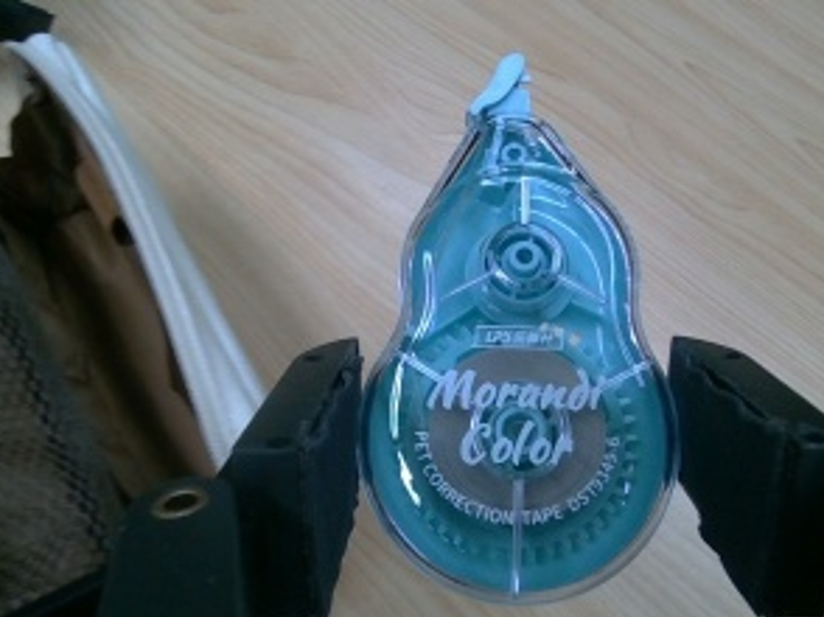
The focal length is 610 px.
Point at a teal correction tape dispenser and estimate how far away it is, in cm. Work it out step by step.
Position in the image: (517, 452)
Edge pixels: (447, 170), (558, 596)
Span in the image = sqrt((558 - 447)**2 + (596 - 170)**2) = 440 px
True span ~ 6.1 cm
Distance from the camera = focal length * true span / span in the image = 610 * 6.1 / 440 = 8.5 cm
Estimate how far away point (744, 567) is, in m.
0.075
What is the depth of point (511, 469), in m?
0.079
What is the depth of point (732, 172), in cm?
31.4
